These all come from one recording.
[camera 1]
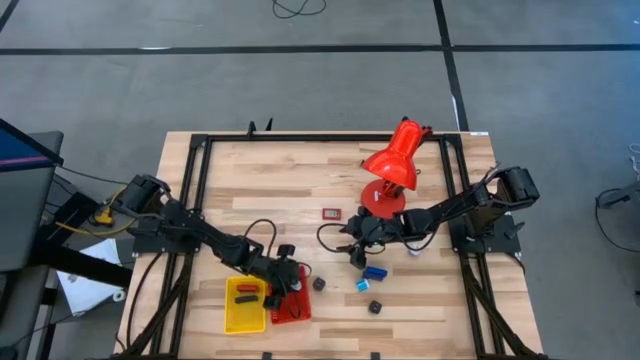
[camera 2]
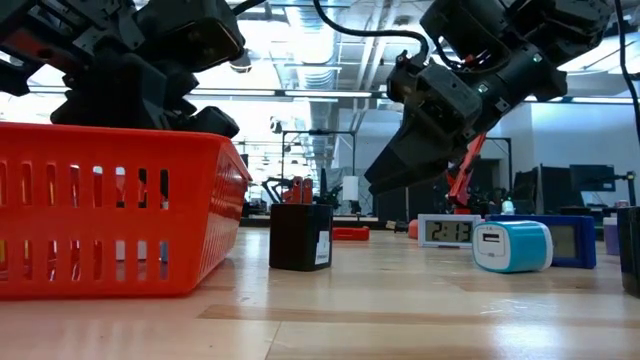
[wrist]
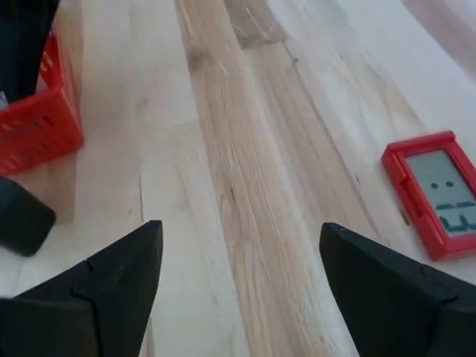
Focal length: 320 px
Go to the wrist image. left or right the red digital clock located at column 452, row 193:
right
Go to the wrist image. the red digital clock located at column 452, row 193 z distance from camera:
15.6 cm
